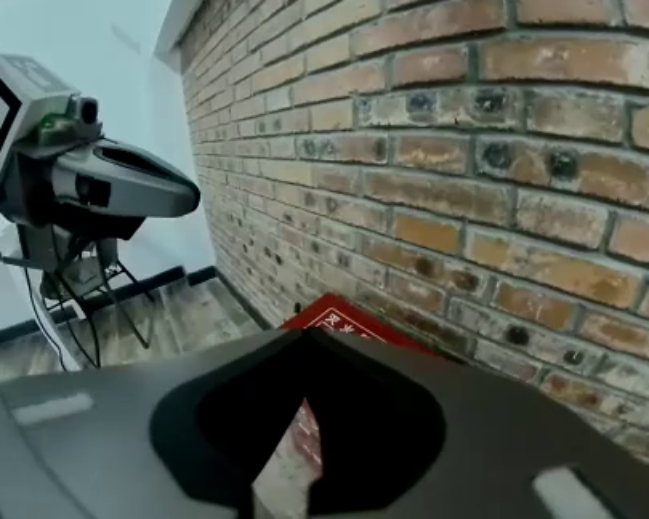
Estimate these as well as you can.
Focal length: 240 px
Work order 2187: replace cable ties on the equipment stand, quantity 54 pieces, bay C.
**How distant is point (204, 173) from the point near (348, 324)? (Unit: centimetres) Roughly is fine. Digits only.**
109

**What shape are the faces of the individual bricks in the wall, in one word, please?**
Rectangular

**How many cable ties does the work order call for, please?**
54 pieces

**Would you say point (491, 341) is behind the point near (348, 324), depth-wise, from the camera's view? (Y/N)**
N

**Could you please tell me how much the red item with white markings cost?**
I'm afraid the photo doesn't show what the red item cost, so I can't tell.

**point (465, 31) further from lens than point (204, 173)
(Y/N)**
N

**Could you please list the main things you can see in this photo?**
There is a brick wall, a red item with white markings, a grey and black device with cables, a pale wall, a wood-look floor and part of a dark gripper.

